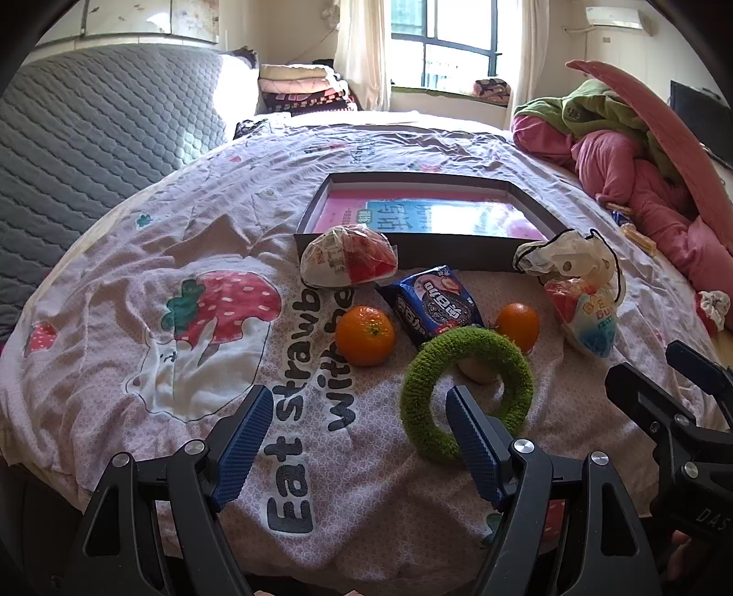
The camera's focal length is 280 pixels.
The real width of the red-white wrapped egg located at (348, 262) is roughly 5 cm.
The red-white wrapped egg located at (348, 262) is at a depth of 20 cm.
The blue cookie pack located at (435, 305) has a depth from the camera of 19 cm.
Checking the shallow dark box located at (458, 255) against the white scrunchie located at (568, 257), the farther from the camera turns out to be the shallow dark box.
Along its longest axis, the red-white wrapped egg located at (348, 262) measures 7 cm.
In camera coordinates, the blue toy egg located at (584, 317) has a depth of 16 cm.
